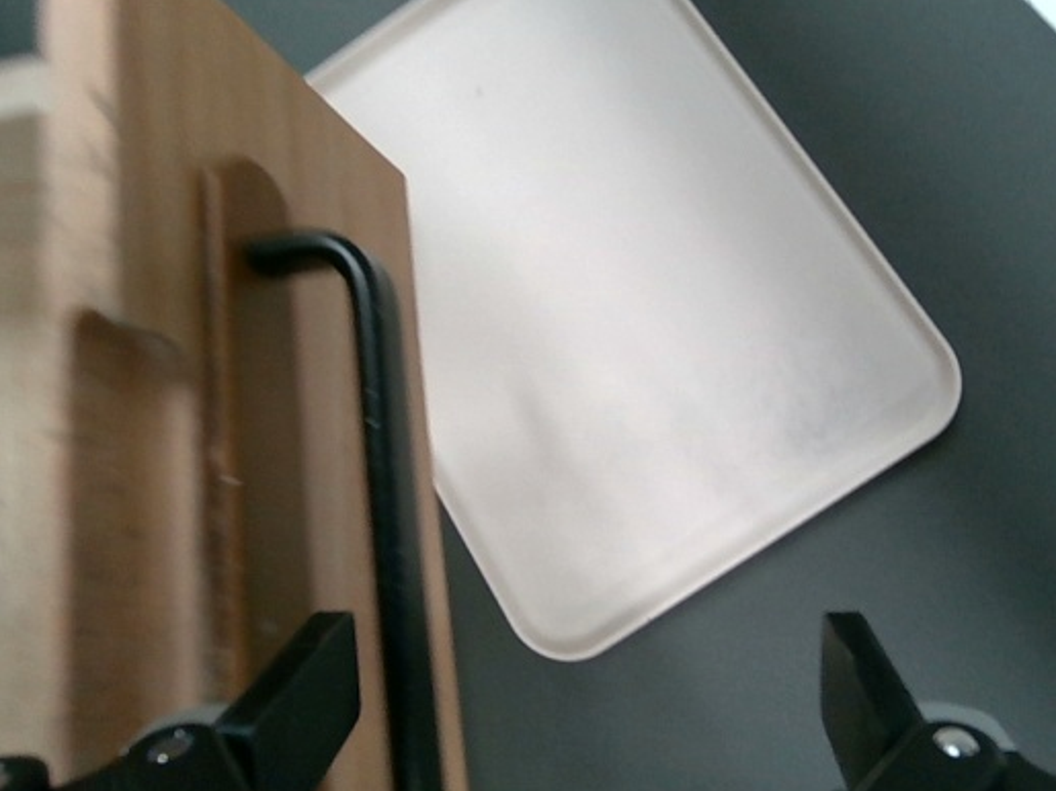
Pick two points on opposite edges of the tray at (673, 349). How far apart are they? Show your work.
Real size ≈ 39.0 cm
Opposite edges: (409, 4), (768, 543)
Size in the image = √((768 - 409)² + (543 - 4)²) = 648 px
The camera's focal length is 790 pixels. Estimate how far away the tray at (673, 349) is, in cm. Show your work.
Depth = focal length × real size / size in the image = 790 × 39.0 / 648 = 47.5 cm
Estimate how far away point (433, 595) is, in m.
0.193
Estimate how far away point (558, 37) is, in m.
0.477
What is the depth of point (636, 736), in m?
0.413
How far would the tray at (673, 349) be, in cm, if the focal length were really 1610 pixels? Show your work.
Depth = focal length × real size / size in the image = 1610 × 39.0 / 648 = 96.9 cm
